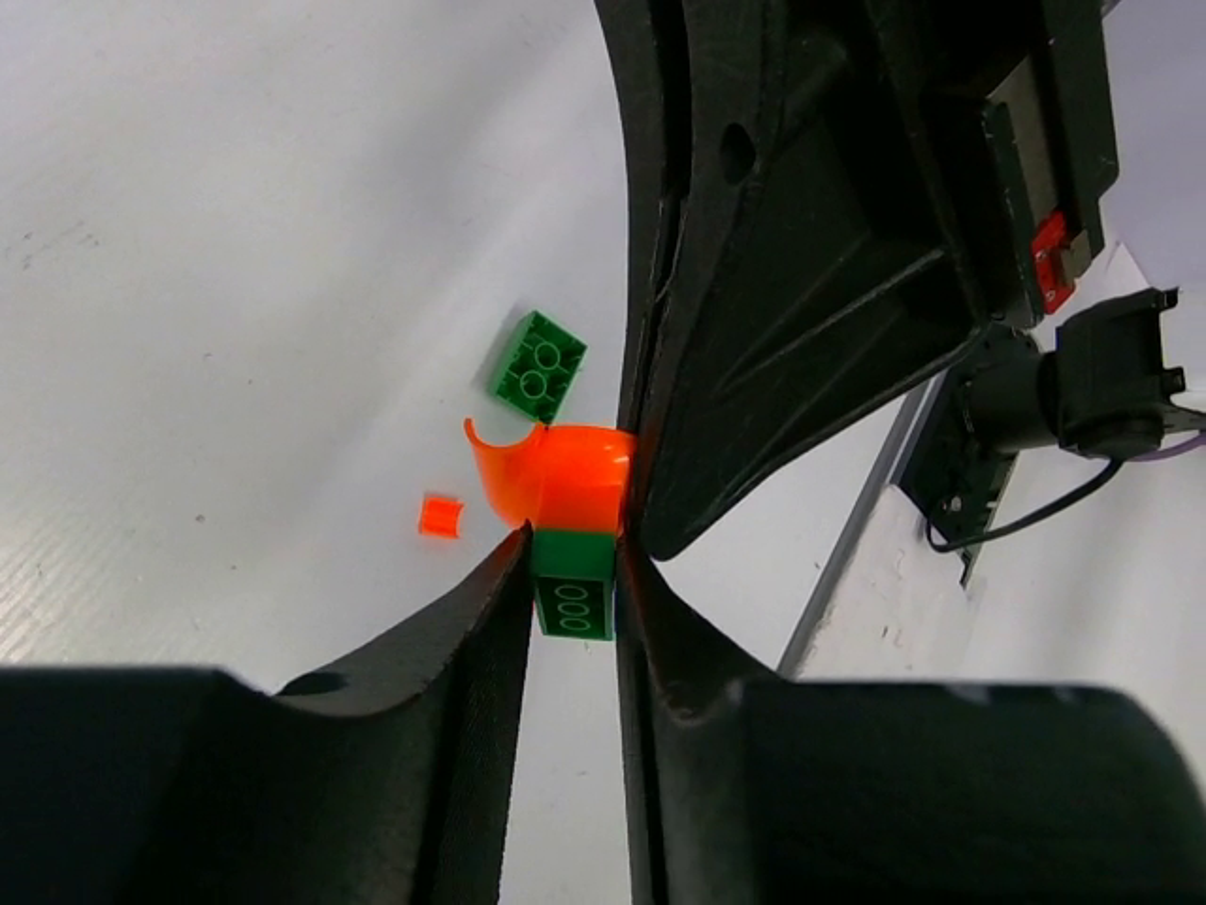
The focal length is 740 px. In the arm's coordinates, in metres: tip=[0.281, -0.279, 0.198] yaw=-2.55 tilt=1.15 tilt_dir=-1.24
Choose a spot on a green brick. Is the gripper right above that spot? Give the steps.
Green brick: pixel (573, 600)
Going straight down, the gripper lands at: (571, 545)
Offset right in the picture ~ 0.000 m
Offset up in the picture ~ -0.011 m
Picture right, in the arm's axes = (cos(yaw), sin(yaw)) = (cos(-2.55), sin(-2.55)) = (-0.830, -0.558)
Picture up, in the arm's axes = (-sin(yaw), cos(yaw)) = (0.558, -0.830)
Move = offset right * picture right + offset up * picture up = 0.000 * (-0.830, -0.558) + (-0.011) * (0.558, -0.830) = (-0.006, 0.009) m
New position = tip + move = (0.281, -0.279) + (-0.006, 0.009) = (0.275, -0.270) m
Distance to move = sqrt((-0.006)**2 + 0.009**2) = 0.011 m
Lined up (within 0.02 m)? 0.011 < 0.02, so yes
